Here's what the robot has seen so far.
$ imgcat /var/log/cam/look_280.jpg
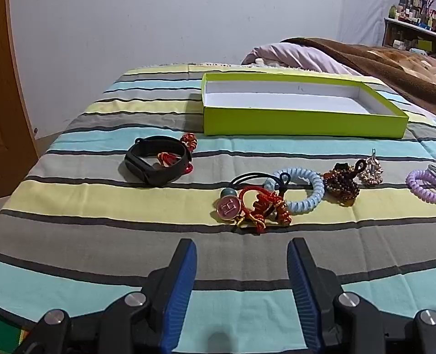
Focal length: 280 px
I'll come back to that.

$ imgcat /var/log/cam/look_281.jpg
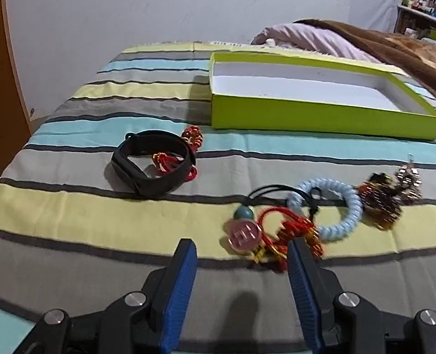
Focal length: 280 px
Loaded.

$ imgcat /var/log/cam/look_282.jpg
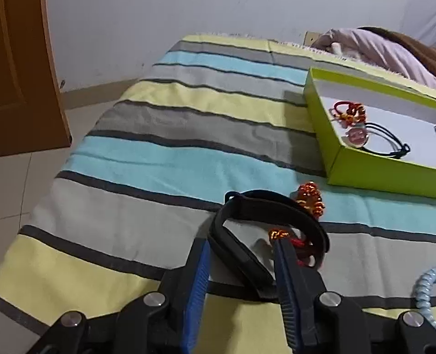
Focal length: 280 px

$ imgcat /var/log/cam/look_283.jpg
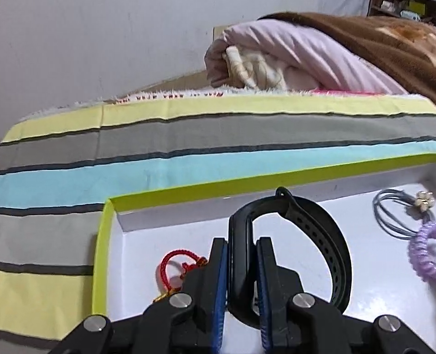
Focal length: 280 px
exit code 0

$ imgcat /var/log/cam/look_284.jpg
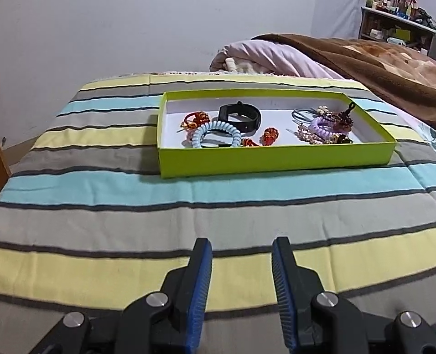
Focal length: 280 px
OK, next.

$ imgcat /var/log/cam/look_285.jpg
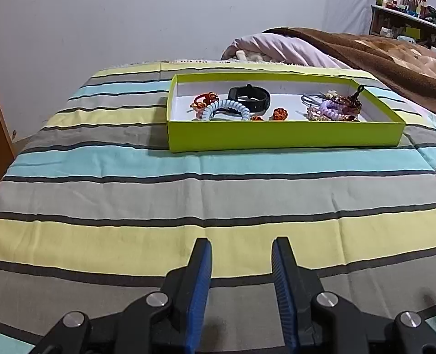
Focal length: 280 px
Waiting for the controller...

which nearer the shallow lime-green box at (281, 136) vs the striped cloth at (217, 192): the striped cloth
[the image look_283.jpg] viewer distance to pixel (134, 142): 247 mm
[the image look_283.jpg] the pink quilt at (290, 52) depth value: 482 mm
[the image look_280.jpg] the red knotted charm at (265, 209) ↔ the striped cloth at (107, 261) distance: 121 mm
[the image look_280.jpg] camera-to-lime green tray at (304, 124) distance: 312 mm
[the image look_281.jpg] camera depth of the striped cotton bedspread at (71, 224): 167 mm
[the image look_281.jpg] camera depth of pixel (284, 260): 148 mm
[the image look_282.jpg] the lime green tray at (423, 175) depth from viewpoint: 171 mm
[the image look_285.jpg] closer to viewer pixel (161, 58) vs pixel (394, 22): pixel (161, 58)
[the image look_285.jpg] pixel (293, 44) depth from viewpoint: 696 mm
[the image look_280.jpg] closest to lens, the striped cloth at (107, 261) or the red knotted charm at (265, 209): the striped cloth
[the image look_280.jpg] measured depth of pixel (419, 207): 220 mm
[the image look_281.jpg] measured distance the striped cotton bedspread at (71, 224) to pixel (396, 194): 227 mm
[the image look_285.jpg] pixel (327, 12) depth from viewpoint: 1659 mm
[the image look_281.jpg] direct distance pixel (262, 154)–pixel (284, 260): 106 mm
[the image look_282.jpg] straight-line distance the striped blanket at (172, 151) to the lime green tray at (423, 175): 192 mm
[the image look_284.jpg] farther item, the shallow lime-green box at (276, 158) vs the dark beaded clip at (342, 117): the dark beaded clip
